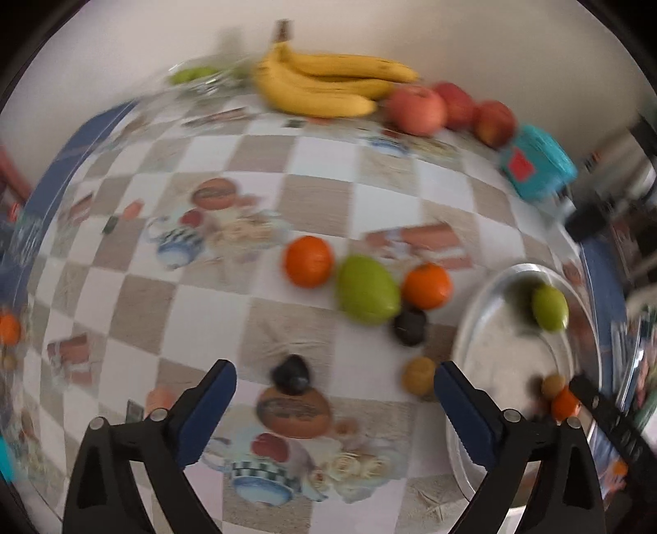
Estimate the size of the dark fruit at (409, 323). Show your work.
Real span ≈ 2.7 cm
Edges: (407, 345), (411, 307)
Span in the image = sqrt((411 - 407)^2 + (345 - 307)^2) = 38 px
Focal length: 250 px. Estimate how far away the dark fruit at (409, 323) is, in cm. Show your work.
Depth = focal length * real span / span in the image = 250 * 2.7 / 38 = 17.8 cm
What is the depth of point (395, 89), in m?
0.23
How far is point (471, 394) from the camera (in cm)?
7.7
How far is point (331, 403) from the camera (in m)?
0.16
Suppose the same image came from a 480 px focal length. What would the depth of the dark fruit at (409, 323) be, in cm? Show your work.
Depth = focal length * real span / span in the image = 480 * 2.7 / 38 = 34.1 cm
